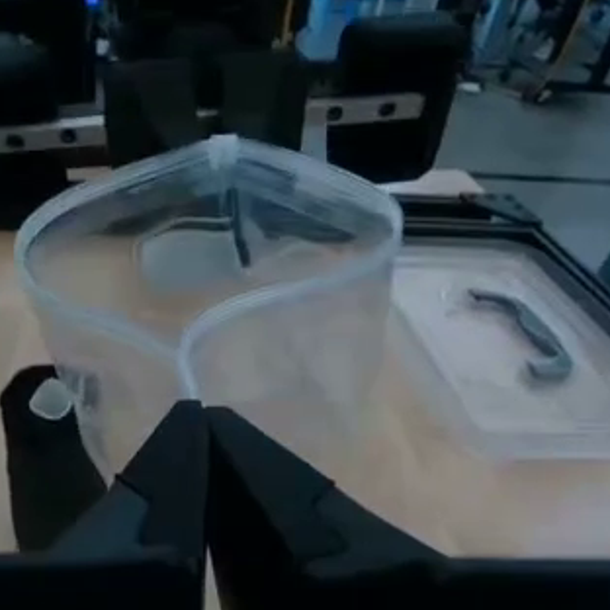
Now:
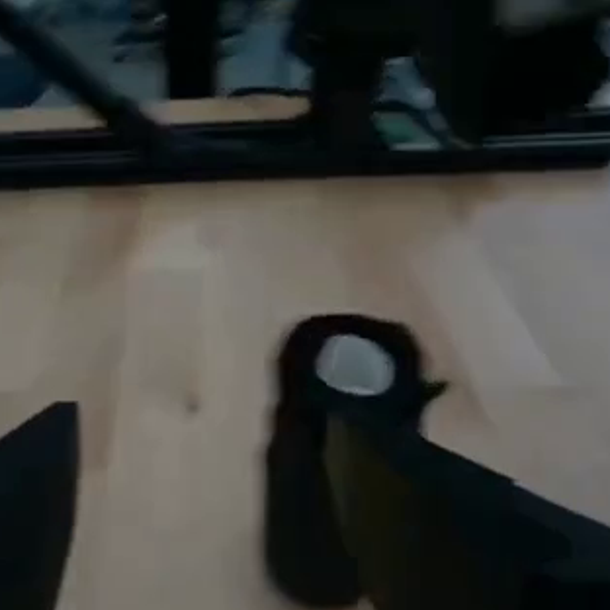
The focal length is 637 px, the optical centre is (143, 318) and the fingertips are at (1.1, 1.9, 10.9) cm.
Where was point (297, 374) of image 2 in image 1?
[12, 407]
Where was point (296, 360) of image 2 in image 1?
[8, 398]
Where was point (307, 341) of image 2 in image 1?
[28, 383]
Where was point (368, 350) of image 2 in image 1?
[62, 389]
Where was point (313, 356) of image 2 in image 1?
[31, 393]
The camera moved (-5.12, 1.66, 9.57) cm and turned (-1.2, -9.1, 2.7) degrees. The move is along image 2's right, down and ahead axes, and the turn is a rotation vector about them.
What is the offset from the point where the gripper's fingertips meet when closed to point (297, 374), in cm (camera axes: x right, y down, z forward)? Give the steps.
Same point in image 1: (12, 407)
Lens distortion: small
Without the rotation = (12, 407) rotated by (1.2, 9.1, -2.7) degrees = (119, 395)
Parallax in x = 119 - 297 = -178 px
Pixels from centre = 119 - 143 = -24 px
Depth = (focal length · move right - pixels from centre · move ahead) / parallax = (637 · (-5.12) - (-24) · 9.57) / (-178) = (-3261.44 - (-229.68)) / (-178) = -3031.76 / (-178) = 17.0 cm
Right of the camera = (x - centre x) · depth / focal length = (297 - 143) · 17.0 / 637 = 4.1 cm
Down from the camera = (y - centre y) · depth / focal length = (374 - 318) · 17.0 / 637 = 1.5 cm
Offset = (right, down, depth) - fingertips = (4.1, 1.5, 17.0) - (1.1, 1.9, 10.9) = (3.0, -0.4, 6.1) cm
Between the fingers? no
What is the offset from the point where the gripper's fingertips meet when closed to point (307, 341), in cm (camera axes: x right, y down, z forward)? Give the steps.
Same point in image 1: (28, 383)
Lens distortion: small
Without the rotation = (28, 383) rotated by (1.2, 9.1, -2.7) degrees = (133, 372)
Parallax in x = 133 - 307 = -174 px
Pixels from centre = 133 - 143 = -10 px
Depth = (focal length · move right - pixels from centre · move ahead) / parallax = (637 · (-5.12) - (-10) · 9.57) / (-174) = (-3261.44 - (-95.7)) / (-174) = -3165.74 / (-174) = 18.2 cm
Right of the camera = (x - centre x) · depth / focal length = (307 - 143) · 18.2 / 637 = 4.7 cm
Down from the camera = (y - centre y) · depth / focal length = (341 - 318) · 18.2 / 637 = 0.7 cm
Offset = (right, down, depth) - fingertips = (4.7, 0.7, 18.2) - (1.1, 1.9, 10.9) = (3.6, -1.2, 7.3) cm
Between the fingers? no
